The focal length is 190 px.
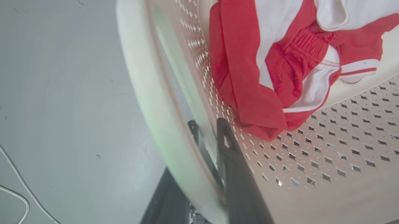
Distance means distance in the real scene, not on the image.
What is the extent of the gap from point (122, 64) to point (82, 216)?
1.464 ft

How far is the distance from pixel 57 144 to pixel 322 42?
600 millimetres

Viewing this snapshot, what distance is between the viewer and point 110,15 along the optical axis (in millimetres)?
441

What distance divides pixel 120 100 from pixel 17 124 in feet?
0.908

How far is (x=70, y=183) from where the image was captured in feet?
1.682

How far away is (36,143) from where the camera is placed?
488 millimetres

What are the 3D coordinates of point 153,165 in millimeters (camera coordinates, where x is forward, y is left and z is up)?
(512, 123, -145)

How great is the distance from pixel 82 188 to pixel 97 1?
47.9 cm

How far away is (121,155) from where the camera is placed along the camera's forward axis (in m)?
0.504

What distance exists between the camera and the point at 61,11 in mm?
440

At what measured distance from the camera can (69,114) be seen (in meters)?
0.479

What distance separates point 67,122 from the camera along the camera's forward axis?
48.2 centimetres

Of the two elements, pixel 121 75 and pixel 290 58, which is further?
pixel 121 75

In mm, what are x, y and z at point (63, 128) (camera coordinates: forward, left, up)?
(484, 345, -41)

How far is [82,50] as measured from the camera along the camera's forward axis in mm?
457

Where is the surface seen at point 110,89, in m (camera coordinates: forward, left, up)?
(0.465, 0.216, 0.053)

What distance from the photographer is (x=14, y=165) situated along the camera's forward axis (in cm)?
49.3

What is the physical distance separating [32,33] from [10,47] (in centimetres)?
7.2

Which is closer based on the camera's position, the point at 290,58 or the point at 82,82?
the point at 290,58

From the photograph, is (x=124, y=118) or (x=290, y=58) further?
(x=124, y=118)

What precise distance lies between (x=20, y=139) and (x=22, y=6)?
326mm
